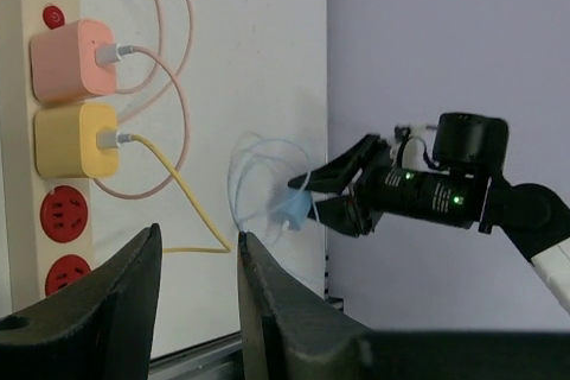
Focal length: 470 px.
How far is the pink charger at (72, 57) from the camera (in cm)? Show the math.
Physical size ≈ 4.3 cm
Opposite edges: (69, 23), (76, 99)
Size in pixels = √((76 - 69)² + (99 - 23)²) = 76 px
Distance = focal length · physical size / size in pixels = 470 · 4.3 / 76 = 26.6 cm
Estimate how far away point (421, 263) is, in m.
0.776
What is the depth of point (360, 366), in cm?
3.9
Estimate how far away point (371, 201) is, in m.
0.542
